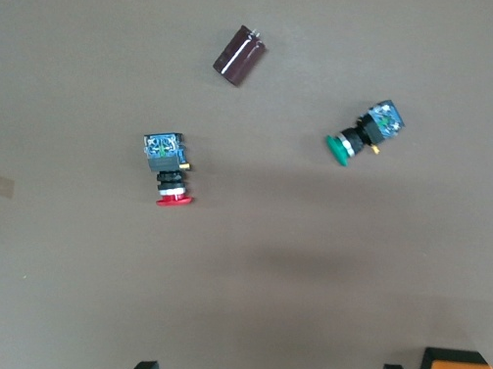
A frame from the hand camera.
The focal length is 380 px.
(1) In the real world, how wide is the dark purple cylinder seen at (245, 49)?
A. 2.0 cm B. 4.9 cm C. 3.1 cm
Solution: C
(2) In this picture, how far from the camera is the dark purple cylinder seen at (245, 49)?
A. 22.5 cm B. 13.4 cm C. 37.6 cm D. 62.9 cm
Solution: C
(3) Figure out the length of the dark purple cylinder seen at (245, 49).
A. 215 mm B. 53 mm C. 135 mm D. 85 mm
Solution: B
